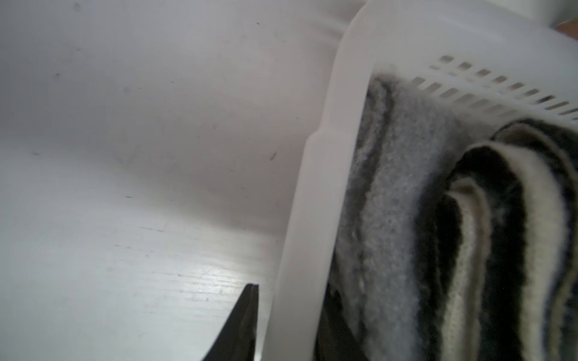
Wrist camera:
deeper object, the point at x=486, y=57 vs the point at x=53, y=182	The point at x=53, y=182.
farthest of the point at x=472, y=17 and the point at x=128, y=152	The point at x=128, y=152.
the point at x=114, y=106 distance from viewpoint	5.7 inches.
